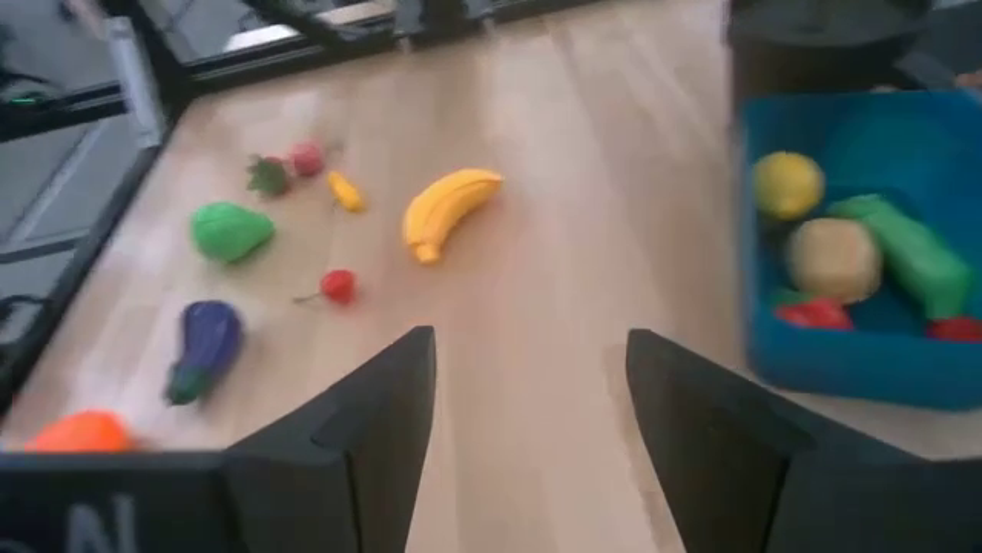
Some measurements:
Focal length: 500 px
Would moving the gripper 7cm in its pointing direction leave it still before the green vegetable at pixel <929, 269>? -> yes
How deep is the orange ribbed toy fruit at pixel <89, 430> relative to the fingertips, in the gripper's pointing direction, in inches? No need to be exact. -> 6in
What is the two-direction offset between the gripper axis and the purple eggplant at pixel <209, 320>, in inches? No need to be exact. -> left: 8in; down: 4in
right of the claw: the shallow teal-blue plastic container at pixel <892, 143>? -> yes
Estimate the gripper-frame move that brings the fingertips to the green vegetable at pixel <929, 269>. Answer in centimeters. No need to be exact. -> right: 23cm; down: 4cm; forward: 15cm
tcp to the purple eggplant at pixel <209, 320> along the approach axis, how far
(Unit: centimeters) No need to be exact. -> 21cm
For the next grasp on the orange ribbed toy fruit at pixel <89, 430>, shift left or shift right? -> left
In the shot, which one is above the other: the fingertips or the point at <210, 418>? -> the fingertips
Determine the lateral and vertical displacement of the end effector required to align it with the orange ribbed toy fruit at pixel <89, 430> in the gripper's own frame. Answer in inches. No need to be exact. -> left: 10in; down: 5in
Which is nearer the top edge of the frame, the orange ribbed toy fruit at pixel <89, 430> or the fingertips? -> the fingertips
